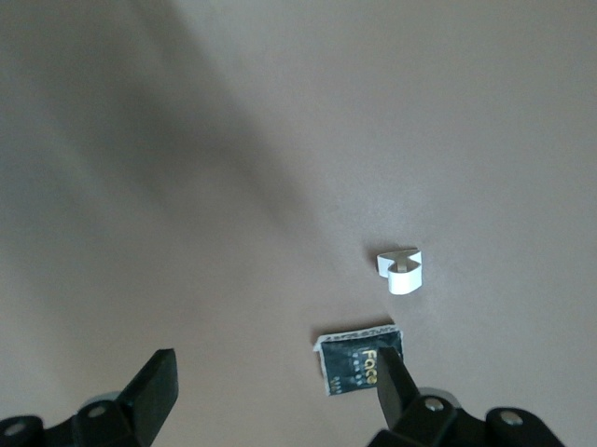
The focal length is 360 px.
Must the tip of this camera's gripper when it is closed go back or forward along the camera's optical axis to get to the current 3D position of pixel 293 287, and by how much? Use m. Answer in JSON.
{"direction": "forward", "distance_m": 0.174}

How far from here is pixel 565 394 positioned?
346 millimetres

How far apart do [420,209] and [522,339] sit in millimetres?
161

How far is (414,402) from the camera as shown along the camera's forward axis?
0.352 feet

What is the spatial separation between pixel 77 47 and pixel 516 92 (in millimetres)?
381

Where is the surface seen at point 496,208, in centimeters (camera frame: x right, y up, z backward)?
(17.6, 1.5, -32.3)

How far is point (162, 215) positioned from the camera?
1.080 ft

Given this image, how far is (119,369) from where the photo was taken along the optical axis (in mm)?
349

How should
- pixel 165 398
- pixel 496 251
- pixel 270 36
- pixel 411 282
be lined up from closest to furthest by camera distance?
1. pixel 165 398
2. pixel 411 282
3. pixel 270 36
4. pixel 496 251

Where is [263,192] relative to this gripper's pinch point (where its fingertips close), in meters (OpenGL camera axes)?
(-0.023, 0.089, -0.162)

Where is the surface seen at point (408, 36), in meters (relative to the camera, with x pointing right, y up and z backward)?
(0.091, 0.160, -0.303)

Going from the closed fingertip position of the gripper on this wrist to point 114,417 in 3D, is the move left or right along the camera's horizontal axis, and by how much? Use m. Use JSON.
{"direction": "left", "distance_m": 0.042}

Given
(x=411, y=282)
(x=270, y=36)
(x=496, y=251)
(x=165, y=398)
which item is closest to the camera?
(x=165, y=398)

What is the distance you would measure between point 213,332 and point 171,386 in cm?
20.5

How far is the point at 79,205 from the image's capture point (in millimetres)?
328

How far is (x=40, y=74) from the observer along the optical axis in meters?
0.313

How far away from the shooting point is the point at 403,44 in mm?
304

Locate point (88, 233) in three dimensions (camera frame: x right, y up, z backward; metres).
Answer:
(-0.197, -0.008, -0.331)

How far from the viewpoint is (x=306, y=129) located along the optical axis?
1.041 feet

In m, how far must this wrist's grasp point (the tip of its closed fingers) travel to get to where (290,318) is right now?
0.180

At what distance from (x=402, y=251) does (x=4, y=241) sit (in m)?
0.369

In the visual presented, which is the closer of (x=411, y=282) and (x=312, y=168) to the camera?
(x=411, y=282)

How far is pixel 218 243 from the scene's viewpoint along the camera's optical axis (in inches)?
13.09

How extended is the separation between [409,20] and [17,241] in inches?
15.86

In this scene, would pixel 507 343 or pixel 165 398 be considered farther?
pixel 507 343

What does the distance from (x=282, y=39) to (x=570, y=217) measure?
30.0 centimetres

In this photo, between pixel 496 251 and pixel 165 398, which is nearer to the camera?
pixel 165 398
